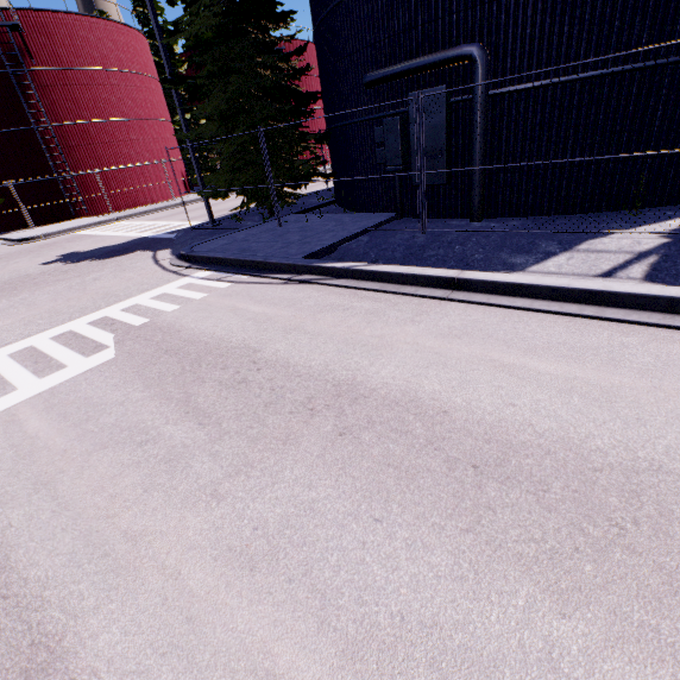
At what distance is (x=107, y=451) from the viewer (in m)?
4.08

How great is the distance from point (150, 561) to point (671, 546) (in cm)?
362

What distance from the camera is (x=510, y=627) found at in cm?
217

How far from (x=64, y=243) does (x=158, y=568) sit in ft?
70.8

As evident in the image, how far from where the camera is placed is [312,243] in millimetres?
10361

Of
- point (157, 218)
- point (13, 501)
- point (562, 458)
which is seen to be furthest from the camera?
point (157, 218)

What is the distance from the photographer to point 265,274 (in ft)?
29.7

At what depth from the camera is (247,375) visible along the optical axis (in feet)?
16.8

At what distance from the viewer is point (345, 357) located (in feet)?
17.0

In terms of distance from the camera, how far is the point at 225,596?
8.33 ft

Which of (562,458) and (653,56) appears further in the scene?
(653,56)

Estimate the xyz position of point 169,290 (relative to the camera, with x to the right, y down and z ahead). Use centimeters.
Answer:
(-411, -119, 917)

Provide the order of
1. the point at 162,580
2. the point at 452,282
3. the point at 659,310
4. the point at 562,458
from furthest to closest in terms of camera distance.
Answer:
the point at 452,282, the point at 659,310, the point at 562,458, the point at 162,580

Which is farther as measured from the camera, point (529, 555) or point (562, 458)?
point (562, 458)

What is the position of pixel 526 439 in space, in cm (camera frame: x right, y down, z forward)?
(168, 90, 343)

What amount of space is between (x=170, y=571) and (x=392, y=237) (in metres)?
9.18

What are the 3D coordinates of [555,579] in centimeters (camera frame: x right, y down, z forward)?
(135, 150, 236)

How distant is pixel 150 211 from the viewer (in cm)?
2615

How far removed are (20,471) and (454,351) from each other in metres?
5.12

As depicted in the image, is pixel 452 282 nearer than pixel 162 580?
No

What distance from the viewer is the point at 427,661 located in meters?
2.08

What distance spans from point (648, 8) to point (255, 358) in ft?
34.0

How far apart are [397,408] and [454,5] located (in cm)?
1009
